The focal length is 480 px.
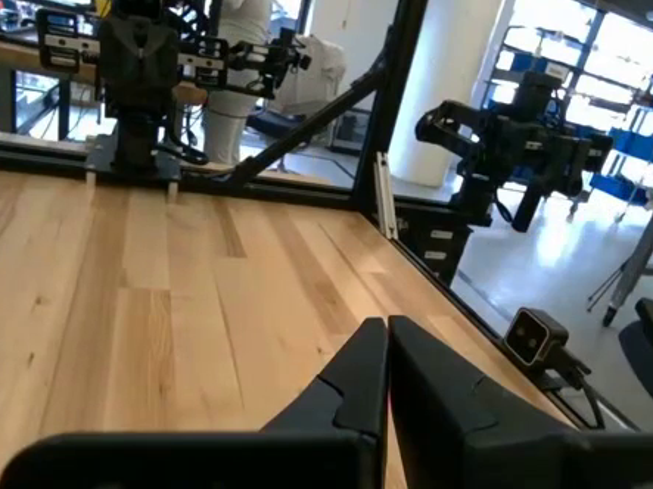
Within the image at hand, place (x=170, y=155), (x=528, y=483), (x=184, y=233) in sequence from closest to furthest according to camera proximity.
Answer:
(x=528, y=483) → (x=184, y=233) → (x=170, y=155)

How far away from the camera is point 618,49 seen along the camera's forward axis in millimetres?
4455

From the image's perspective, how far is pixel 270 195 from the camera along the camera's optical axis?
774 millimetres

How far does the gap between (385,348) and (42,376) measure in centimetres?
31.3

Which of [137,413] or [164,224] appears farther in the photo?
[164,224]

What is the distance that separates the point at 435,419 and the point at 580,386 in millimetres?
439

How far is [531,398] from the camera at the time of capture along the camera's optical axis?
1.384 feet

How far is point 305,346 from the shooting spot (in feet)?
1.379

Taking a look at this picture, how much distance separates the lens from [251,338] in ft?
1.357

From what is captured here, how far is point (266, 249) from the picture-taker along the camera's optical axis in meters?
0.596

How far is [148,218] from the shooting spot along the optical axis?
60.0 cm

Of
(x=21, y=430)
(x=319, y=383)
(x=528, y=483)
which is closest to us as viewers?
(x=528, y=483)

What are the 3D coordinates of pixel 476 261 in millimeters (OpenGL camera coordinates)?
(1015, -115, -3188)

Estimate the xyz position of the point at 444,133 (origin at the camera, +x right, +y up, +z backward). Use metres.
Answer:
(0.225, 0.212, -0.908)

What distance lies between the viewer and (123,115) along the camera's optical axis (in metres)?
0.665

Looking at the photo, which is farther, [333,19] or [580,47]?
[580,47]

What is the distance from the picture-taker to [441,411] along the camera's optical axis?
6.5 cm

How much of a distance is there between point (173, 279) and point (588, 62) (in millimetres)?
5173

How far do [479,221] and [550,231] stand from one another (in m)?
3.631

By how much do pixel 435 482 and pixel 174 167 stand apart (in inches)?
27.91

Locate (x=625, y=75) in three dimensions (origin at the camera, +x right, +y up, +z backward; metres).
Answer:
(2.889, 1.629, -4.515)

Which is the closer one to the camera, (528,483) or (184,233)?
(528,483)

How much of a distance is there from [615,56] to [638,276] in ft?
8.730
